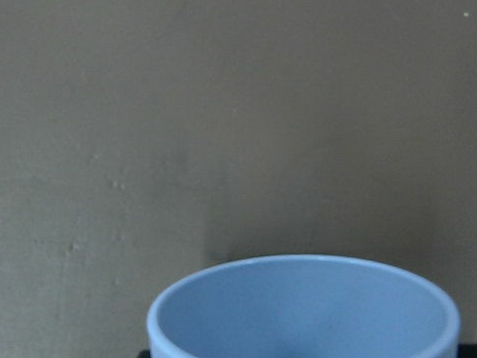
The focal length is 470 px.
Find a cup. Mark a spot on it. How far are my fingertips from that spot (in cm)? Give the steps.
Where the fingertips would meet: pixel (307, 356), depth ≈ 16.0 cm
Cup: pixel (301, 340), depth ≈ 15.5 cm
Ahead = object depth − fingertip depth = 15.5 − 16.0 = -0.5 cm
Right of the fingertips ≈ -0.2 cm
Down from the fingertips ≈ -0.7 cm
Total distance = √(ahead² + right² + down²) = √((-0.5)² + (-0.2)² + (-0.7)²) = 0.9 cm
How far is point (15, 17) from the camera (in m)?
0.154
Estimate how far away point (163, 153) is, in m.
0.160
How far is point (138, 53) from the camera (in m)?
0.158
